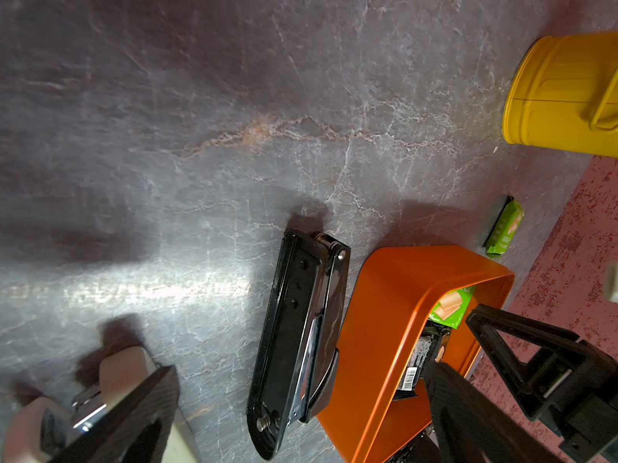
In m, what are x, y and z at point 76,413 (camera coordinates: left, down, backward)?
(0.098, 0.072, -0.107)

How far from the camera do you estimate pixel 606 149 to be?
0.219m

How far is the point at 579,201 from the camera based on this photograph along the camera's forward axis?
0.600 m

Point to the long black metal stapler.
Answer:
(295, 341)

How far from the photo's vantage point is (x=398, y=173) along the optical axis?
0.199 metres

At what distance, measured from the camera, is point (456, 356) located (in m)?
0.329

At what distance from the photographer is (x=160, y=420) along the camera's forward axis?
84mm

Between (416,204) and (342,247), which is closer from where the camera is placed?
(342,247)

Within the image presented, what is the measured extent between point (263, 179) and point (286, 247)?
0.042 metres

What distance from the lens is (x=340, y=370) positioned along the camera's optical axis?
0.232 metres

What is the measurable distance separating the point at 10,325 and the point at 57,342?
0.67 inches

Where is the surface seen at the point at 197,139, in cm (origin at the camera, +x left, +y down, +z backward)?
(4.8, -3.7, -11.1)

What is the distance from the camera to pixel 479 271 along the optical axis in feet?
0.765

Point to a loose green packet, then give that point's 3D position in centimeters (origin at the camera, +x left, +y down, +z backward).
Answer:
(503, 227), at (-25.8, -0.5, -35.2)

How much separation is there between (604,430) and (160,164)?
1.018 ft

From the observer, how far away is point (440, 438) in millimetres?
88

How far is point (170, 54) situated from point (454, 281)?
0.692ft

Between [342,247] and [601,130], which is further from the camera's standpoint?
[601,130]

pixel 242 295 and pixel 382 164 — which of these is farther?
pixel 382 164
